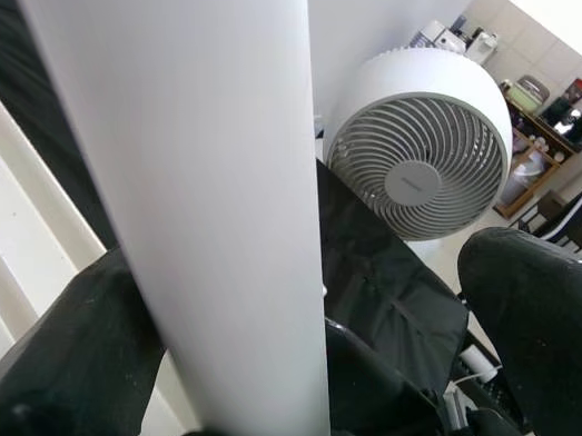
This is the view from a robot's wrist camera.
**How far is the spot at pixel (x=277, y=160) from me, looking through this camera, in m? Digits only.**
0.064

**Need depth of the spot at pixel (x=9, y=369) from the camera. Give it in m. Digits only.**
0.059

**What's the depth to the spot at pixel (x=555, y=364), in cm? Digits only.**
6.9

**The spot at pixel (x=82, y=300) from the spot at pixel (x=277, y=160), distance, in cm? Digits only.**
3.6

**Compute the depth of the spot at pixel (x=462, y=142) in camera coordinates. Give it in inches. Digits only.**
23.2

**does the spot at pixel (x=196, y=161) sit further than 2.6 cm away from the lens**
Yes

